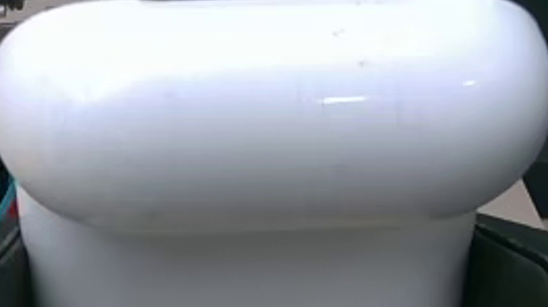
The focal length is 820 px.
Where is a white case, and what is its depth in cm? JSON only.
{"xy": [254, 177], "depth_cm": 7.1}
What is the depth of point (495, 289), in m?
0.084
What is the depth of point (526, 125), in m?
0.070
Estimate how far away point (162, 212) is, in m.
0.073
